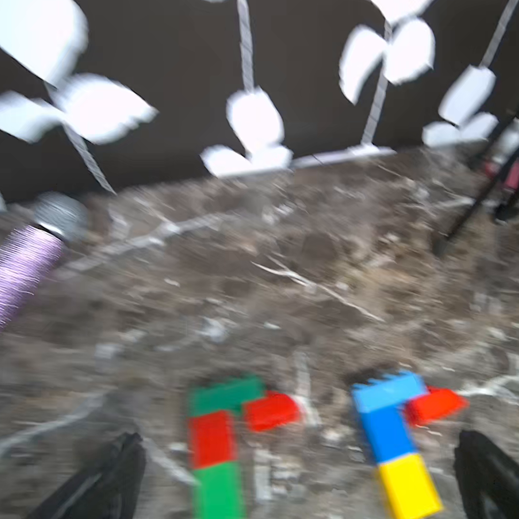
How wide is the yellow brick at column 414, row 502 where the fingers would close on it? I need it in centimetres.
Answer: Somewhere near 3.9 cm.
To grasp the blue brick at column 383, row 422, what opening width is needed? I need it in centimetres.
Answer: The blue brick at column 383, row 422: about 3.5 cm.
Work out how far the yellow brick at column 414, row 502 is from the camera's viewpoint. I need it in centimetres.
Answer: 25.4 cm from the camera.
